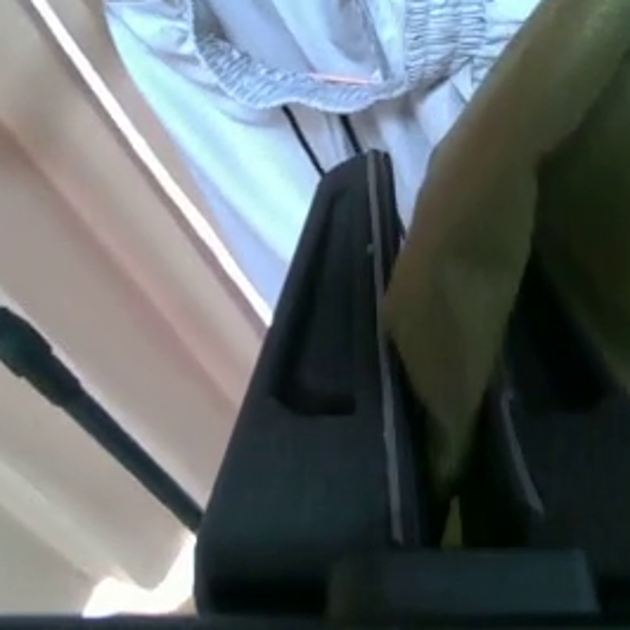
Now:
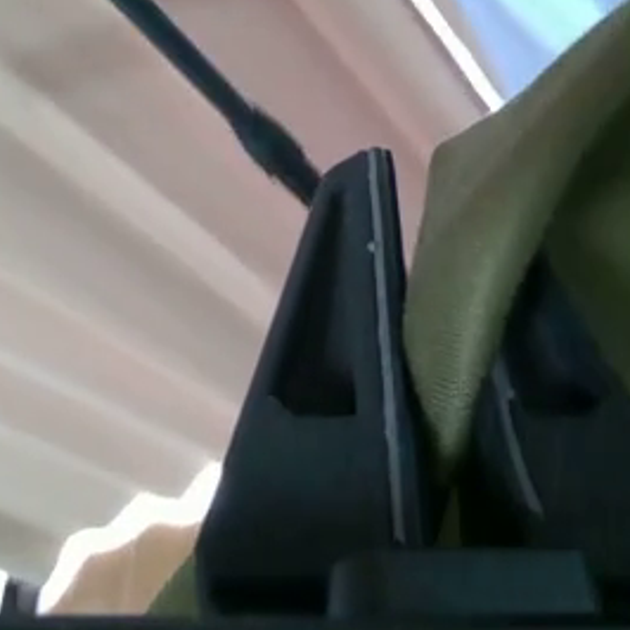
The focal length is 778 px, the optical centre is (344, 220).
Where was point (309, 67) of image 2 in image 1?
[68, 247]
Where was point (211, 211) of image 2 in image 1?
out of view
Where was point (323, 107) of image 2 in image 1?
[81, 285]
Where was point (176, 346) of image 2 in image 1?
out of view
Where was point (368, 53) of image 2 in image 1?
[127, 235]
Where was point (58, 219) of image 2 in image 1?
out of view
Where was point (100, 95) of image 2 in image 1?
out of view
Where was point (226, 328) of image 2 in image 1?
out of view
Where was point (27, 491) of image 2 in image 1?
out of view
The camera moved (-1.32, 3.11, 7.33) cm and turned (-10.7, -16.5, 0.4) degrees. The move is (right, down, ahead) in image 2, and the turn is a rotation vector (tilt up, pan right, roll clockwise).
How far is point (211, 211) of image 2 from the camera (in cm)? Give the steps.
Same point in image 1: out of view, so can't triangulate
Depth: about 99.4 cm
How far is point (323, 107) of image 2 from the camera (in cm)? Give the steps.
Same point in image 1: (81, 285)
Lens distortion: small
With the camera's turn undone = (81, 285) rotated by (10.7, 16.5, -0.4) degrees = (315, 140)
Parallax in y = 140 - 107 = 33 px
Pixels from centre = 140 - 220 = -80 px
Depth = (focal length * move down - pixels from centre * move ahead) / parallax = (778 * 3.11 - (-80) * 7.33) / 33 = (2419.58 - (-586.4)) / 33 = 3005.98 / 33 = 91.1 cm
